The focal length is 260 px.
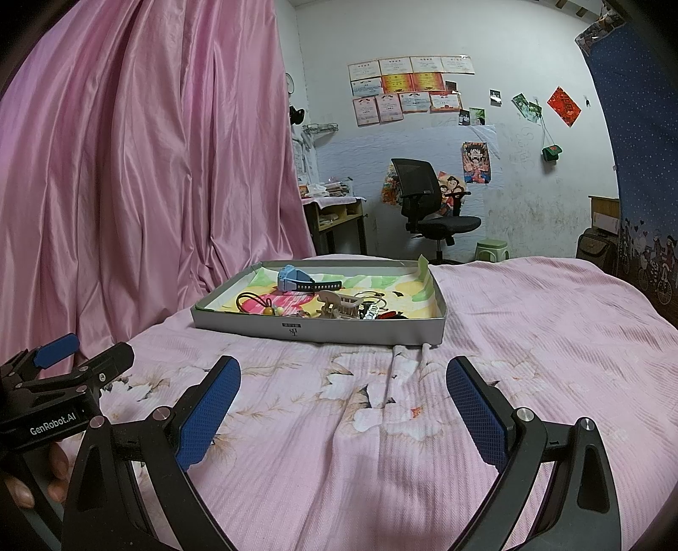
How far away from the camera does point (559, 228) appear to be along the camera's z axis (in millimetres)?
1696

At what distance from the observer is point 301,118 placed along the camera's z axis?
5.333 feet

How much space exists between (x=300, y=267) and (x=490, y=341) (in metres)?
0.397

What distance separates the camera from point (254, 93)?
1.045 metres

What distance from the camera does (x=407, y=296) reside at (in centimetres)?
41.6

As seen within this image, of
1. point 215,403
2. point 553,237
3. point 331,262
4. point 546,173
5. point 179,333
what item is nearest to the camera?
point 215,403

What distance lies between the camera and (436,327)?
10.82 inches

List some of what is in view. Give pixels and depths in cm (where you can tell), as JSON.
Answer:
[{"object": "green stool", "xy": [492, 248], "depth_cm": 175.8}, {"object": "light-blue watch", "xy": [295, 279], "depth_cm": 46.0}, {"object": "shallow grey tray", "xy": [318, 331], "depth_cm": 29.8}, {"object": "small desk", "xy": [335, 216]}]

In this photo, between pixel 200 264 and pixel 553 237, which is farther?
pixel 553 237

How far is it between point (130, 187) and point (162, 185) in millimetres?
162

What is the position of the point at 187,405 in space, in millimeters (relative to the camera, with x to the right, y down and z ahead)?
(-51, 40, 69)

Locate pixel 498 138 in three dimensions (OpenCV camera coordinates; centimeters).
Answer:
(134.0, -125.2, 164.9)

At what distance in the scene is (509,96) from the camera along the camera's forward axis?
1458 mm

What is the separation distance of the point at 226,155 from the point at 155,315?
31.94 inches

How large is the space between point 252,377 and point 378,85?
8.071 ft

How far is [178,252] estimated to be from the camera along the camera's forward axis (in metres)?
0.629

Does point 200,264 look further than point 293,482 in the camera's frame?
Yes

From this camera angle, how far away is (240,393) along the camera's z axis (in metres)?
0.208
